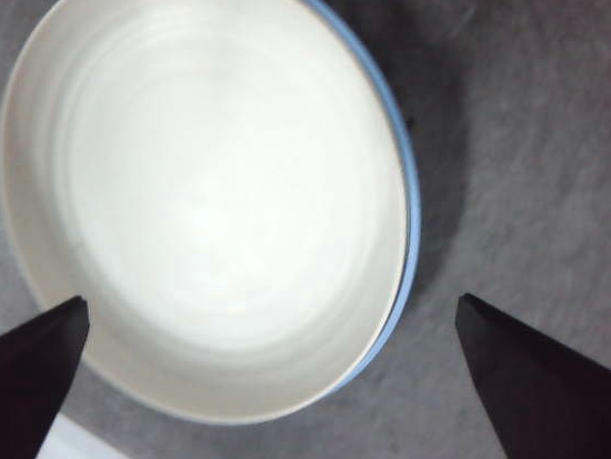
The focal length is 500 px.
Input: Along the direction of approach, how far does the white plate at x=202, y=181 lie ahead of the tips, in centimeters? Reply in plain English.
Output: In the pointing direction, the distance still to close between the jaws and the white plate at x=202, y=181 is 13.0 cm.
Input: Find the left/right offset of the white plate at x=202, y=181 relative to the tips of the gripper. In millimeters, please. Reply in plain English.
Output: Seen from the wrist camera, the white plate at x=202, y=181 is offset from the fingertips by 35 mm to the left.
